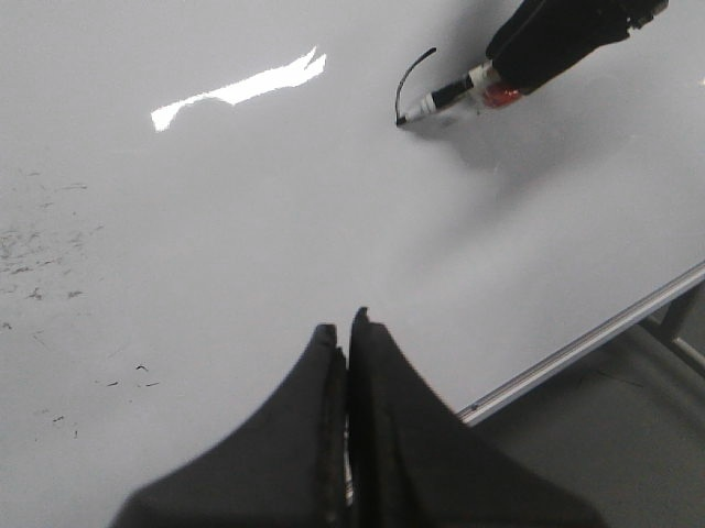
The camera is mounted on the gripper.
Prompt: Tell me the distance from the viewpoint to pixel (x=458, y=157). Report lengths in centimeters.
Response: 40.5 cm

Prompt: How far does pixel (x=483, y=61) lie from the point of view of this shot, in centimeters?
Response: 39.9 cm

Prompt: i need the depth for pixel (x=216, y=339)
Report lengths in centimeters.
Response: 36.5 cm

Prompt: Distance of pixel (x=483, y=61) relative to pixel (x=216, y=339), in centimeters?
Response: 27.5 cm

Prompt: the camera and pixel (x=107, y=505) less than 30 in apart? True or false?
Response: true

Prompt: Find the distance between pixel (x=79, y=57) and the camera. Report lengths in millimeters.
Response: 311 mm

